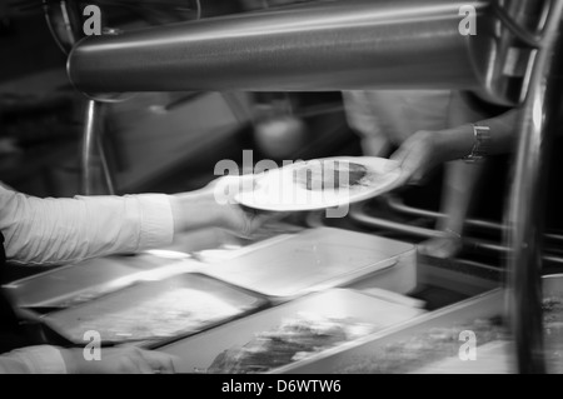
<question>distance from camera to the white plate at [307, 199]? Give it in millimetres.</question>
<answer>The camera is 1935 millimetres from the white plate at [307, 199].</answer>
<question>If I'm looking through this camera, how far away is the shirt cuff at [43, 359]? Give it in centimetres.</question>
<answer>Somewhere near 164.4 centimetres.</answer>
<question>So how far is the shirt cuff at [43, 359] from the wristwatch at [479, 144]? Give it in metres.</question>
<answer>Somewhere around 0.748 metres.</answer>
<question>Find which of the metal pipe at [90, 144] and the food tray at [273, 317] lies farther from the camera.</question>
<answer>The farther one is the metal pipe.</answer>
